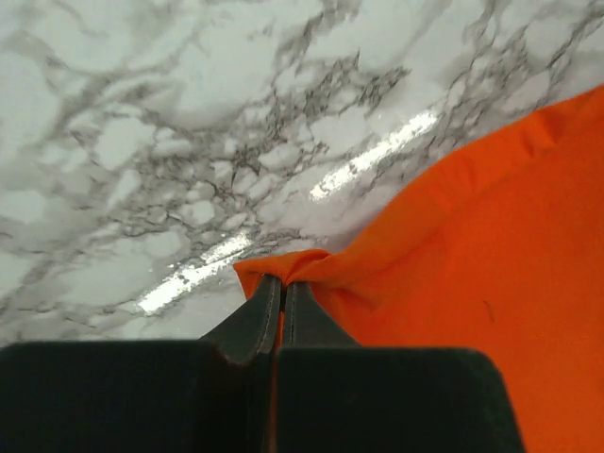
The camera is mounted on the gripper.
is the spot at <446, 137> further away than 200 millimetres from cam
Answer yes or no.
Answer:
yes
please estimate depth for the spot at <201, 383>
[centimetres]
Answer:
3.9 centimetres
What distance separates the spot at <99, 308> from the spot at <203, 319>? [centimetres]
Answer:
9.0 centimetres
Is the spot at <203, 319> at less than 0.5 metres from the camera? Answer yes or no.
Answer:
yes
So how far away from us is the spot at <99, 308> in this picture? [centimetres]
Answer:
32.2 centimetres
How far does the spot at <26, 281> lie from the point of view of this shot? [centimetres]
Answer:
31.6 centimetres
